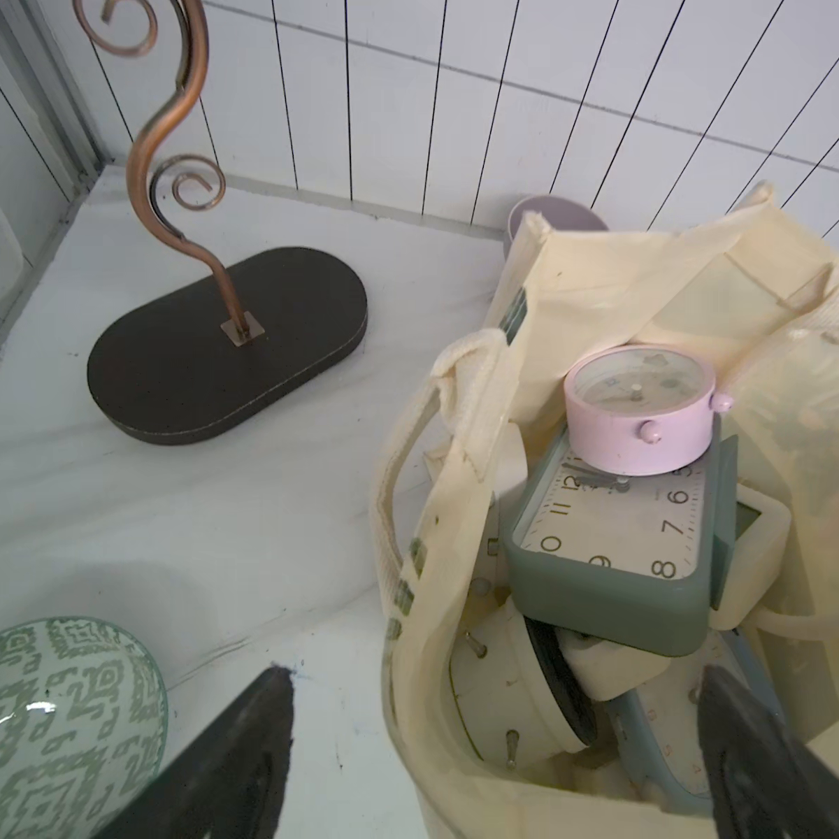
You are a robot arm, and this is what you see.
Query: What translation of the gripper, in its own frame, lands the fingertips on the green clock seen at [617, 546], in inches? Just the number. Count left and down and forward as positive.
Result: [-2.4, 2.4, 4.3]
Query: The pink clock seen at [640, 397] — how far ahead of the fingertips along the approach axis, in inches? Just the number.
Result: 6.5
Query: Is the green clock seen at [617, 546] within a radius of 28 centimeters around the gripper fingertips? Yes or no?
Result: yes
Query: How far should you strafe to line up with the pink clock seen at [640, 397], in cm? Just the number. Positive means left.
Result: -8.2
